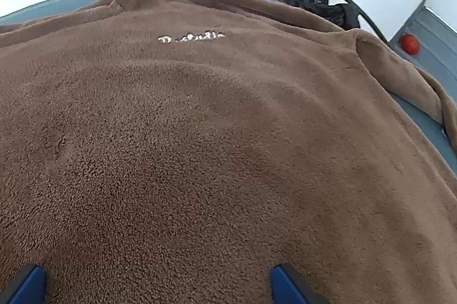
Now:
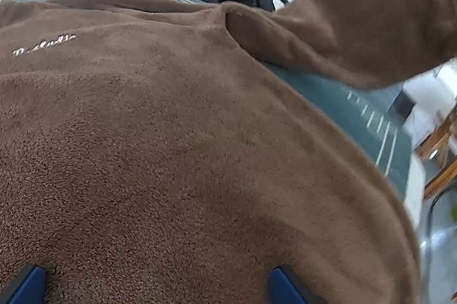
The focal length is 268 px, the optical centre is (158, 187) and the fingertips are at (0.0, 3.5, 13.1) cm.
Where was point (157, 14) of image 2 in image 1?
[294, 28]
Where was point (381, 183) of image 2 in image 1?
out of view
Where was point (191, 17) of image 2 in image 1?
[325, 36]
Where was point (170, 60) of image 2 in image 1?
[323, 79]
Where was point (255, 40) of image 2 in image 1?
[379, 69]
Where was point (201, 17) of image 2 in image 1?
[334, 39]
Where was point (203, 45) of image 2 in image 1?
[341, 67]
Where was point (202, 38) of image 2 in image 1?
[339, 60]
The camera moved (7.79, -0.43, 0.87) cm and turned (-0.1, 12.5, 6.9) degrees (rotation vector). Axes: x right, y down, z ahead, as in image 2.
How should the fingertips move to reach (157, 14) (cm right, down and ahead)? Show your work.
Same point in image 1: (294, 28)
Lens distortion: too large to triangulate
Estimated depth ≈ 25.6 cm
Right of the camera ≈ -0.1 cm
Down from the camera ≈ -19.6 cm
From the fingertips = (right, down, depth) − fingertips = (-0.1, -19.6, 25.6) − (0.0, 3.5, 13.1) = (-0.1, -23.1, 12.5) cm
Is that point where the fingertips would close? no
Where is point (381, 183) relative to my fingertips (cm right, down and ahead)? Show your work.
Same point in image 1: out of view, so can't triangulate
Estimated depth ≈ 15.1 cm
Right of the camera ≈ 17.1 cm
Down from the camera ≈ -0.3 cm
From the fingertips = (right, down, depth) − fingertips = (17.1, -0.3, 15.1) − (0.0, 3.5, 13.1) = (17.1, -3.8, 2.0) cm
Is that point where the fingertips would close? no
